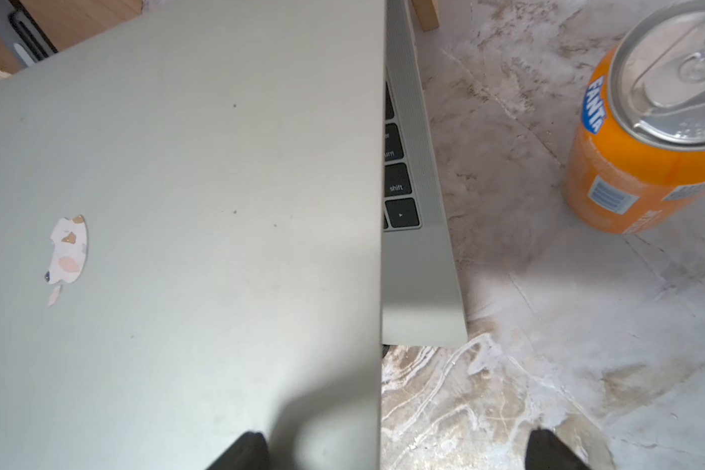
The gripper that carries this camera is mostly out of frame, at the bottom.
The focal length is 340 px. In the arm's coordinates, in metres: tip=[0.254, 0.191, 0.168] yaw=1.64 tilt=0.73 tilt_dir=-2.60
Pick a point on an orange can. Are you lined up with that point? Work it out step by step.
Orange can: at (688, 99)
Going straight down, the gripper lands at: (401, 447)
Offset right in the picture ≈ 0.090 m
Offset up in the picture ≈ 0.103 m
Picture right, in the arm's axes = (cos(yaw), sin(yaw)) = (cos(1.64), sin(1.64)) = (-0.069, 0.998)
Picture up, in the arm's axes = (-sin(yaw), cos(yaw)) = (-0.998, -0.069)
Move = offset right × picture right + offset up × picture up = 0.090 × (-0.069, 0.998) + 0.103 × (-0.998, -0.069) = (-0.109, 0.083) m
Target = tip + move = (0.254, 0.191) + (-0.109, 0.083) = (0.145, 0.274) m
Length of the move = √((-0.109)² + 0.083²) = 0.137 m
Lined up (within 0.02 m)? 0.137 ≥ 0.02, so no
